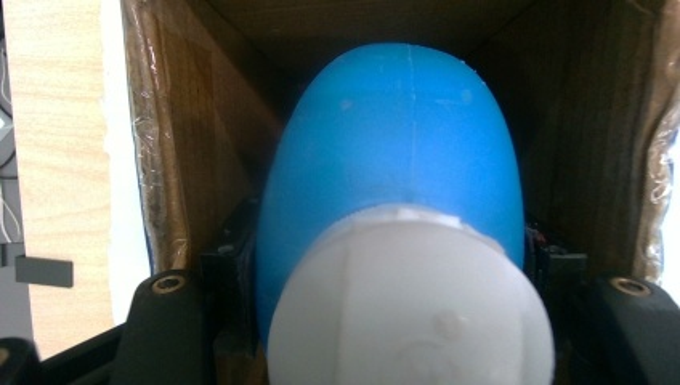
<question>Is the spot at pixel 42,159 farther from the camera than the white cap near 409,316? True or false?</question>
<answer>True</answer>
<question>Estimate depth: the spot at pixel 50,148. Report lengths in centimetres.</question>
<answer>24.7</answer>
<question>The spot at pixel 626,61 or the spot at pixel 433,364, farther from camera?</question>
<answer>spot at pixel 626,61</answer>
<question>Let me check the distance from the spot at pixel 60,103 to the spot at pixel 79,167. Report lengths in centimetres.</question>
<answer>4.6</answer>
